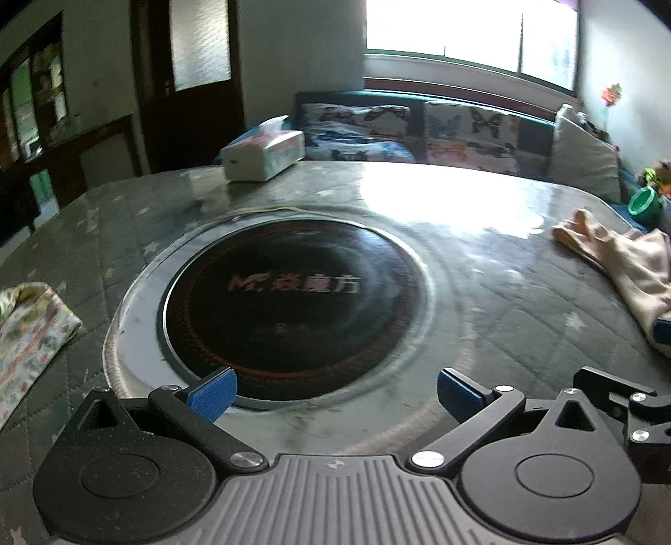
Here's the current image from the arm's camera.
Which of point (130, 112) and point (253, 390) is the camera farther from? Return JSON. -> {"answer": "point (130, 112)"}
Not the pixel distance, the real one: how far is point (253, 390) from point (502, 276) (millimetres)? Return JSON. -> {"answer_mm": 237}
What's the range from the camera to point (377, 190) (millimetres)? Return JSON. -> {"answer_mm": 416}
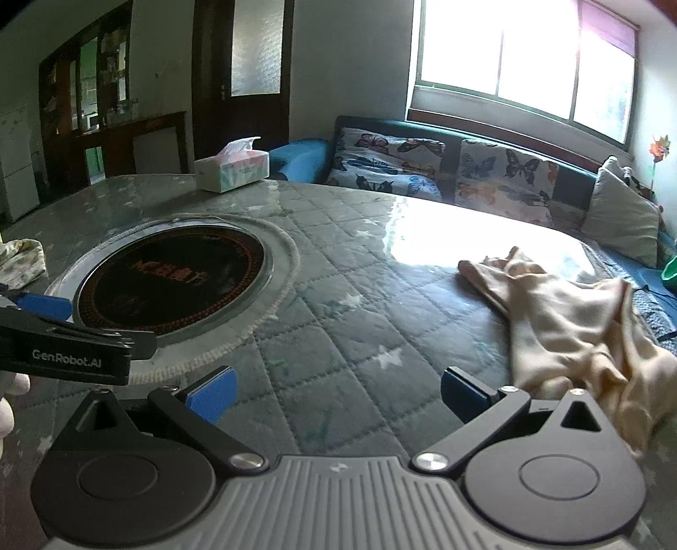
Which of point (430, 148) and point (365, 344) is the camera farther from? Return JSON. -> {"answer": "point (430, 148)"}
Not the pixel distance, the real one: how far is point (522, 259) from point (296, 437) (millimetres)? Return JSON. -> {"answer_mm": 290}
What's the range from the camera to point (238, 31) (millimetres)? Return JSON. -> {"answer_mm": 1946}
